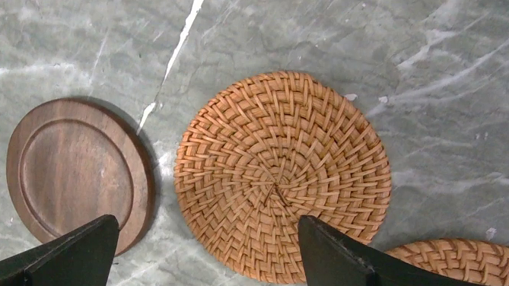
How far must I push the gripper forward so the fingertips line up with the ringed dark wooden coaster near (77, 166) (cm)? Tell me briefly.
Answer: That'd be 3.6 cm.
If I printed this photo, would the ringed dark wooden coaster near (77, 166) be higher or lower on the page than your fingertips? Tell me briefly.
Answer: In the photo, the ringed dark wooden coaster near (77, 166) appears higher than the fingertips.
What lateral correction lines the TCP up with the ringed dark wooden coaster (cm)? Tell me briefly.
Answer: 7.0 cm left or so.
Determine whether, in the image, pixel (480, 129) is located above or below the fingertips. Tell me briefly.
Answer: Pixel (480, 129) appears above the fingertips in the image.
